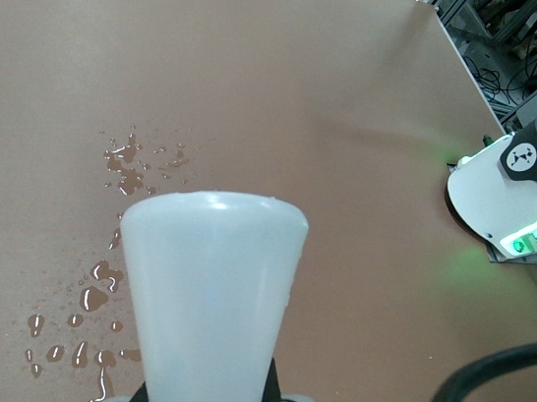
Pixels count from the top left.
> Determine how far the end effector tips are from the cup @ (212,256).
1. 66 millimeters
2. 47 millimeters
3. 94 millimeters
1. 66 millimeters
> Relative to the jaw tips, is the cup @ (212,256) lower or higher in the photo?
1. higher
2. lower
1. higher
